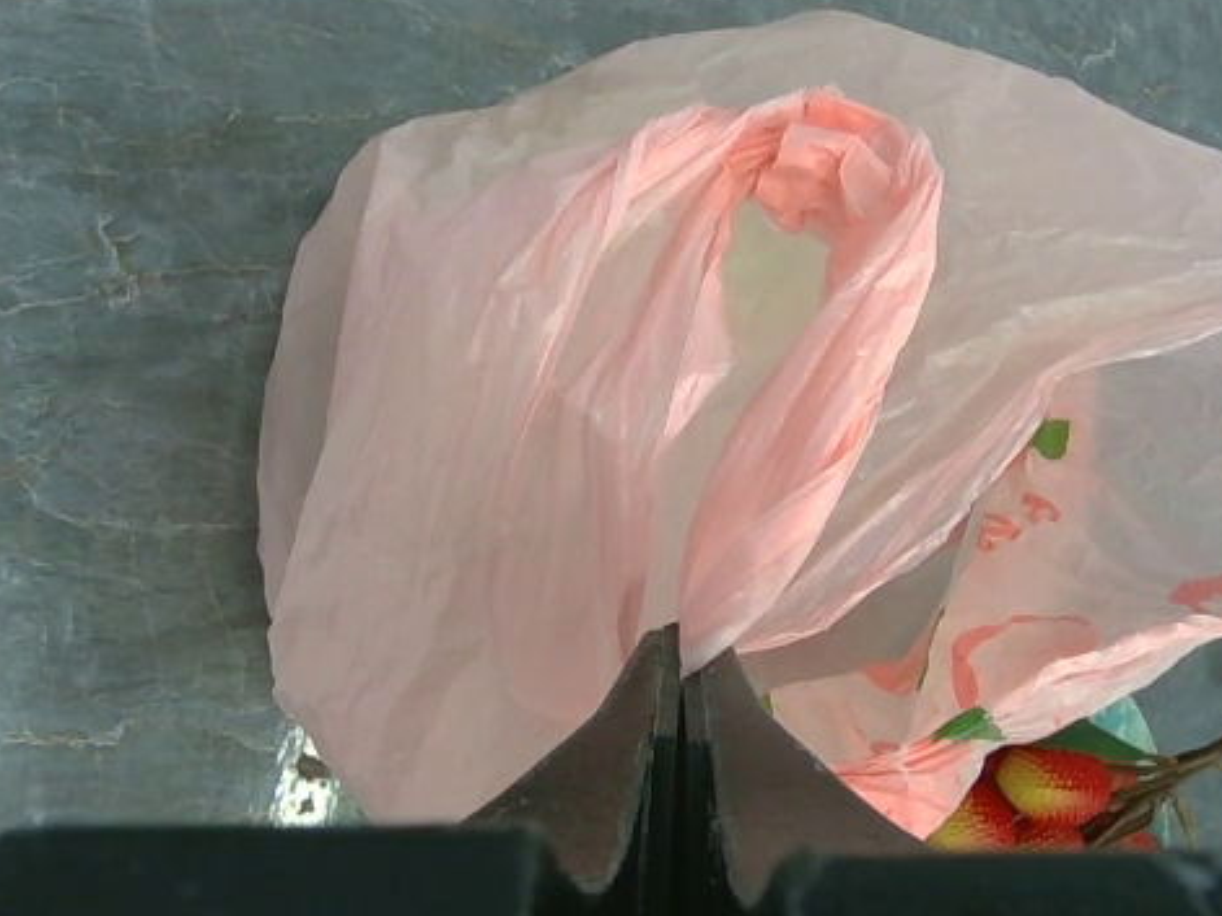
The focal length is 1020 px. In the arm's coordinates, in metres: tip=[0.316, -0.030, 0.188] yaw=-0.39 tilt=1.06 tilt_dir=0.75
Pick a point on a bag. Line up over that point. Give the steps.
Bag: at (631, 354)
Spot straight below the gripper: (603, 643)
Offset right in the picture ≈ -0.004 m
Offset up in the picture ≈ 0.045 m
Picture right, in the arm's axes = (cos(yaw), sin(yaw)) = (cos(-0.39), sin(-0.39)) = (0.925, -0.380)
Picture up, in the arm's axes = (-sin(yaw), cos(yaw)) = (0.380, 0.925)
Move = offset right × picture right + offset up × picture up = -0.004 × (0.925, -0.380) + 0.045 × (0.380, 0.925) = (0.013, 0.043) m
Target = tip + move = (0.316, -0.030) + (0.013, 0.043) = (0.329, 0.013) m
Length of the move = √(0.013² + 0.043²) = 0.045 m
Lined up before moving (within 0.02 m)? 0.045 ≥ 0.02, so no
